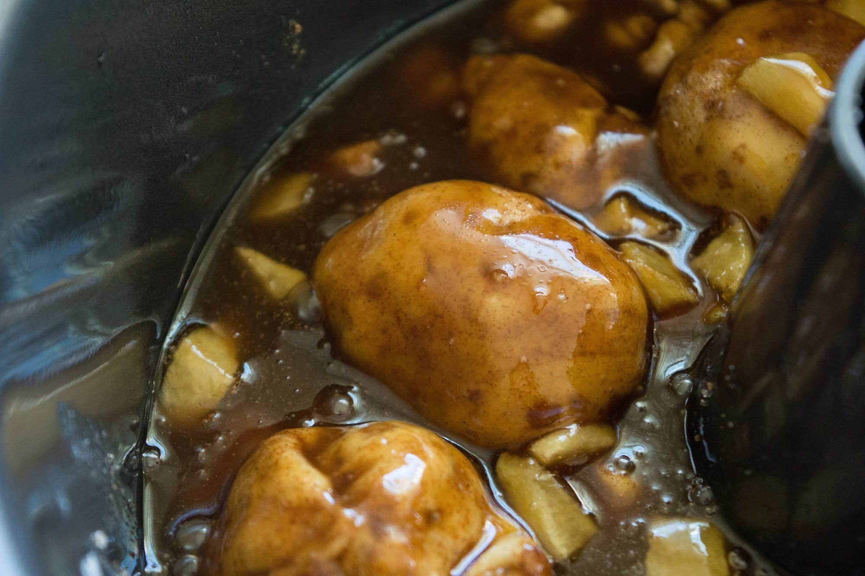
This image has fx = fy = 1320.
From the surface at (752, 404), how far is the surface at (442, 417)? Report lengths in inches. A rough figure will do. around 2 in
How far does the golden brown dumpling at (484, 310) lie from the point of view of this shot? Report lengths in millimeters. around 237 mm
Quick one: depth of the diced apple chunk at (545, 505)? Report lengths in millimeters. around 236 mm
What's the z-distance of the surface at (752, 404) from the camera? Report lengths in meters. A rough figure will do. around 0.23 m
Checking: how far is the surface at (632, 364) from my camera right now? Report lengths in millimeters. around 245 mm
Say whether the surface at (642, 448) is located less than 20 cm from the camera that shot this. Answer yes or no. no
